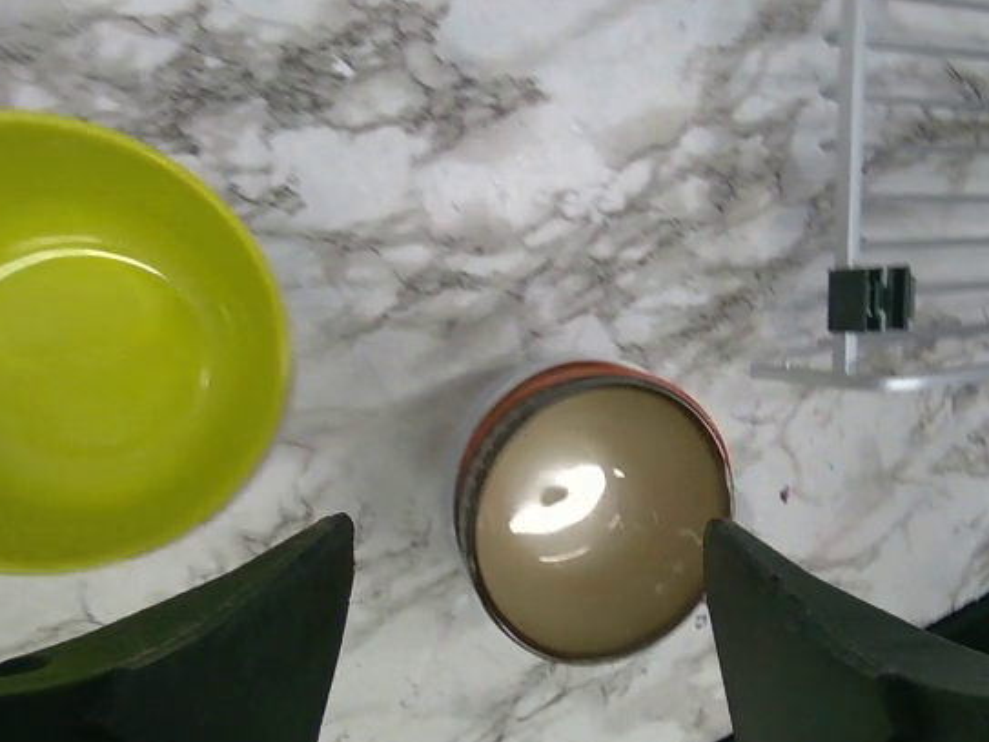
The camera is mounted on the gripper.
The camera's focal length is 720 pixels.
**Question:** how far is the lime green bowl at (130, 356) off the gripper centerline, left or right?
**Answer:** left by 126 mm

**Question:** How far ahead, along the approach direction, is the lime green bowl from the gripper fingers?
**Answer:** around 79 mm

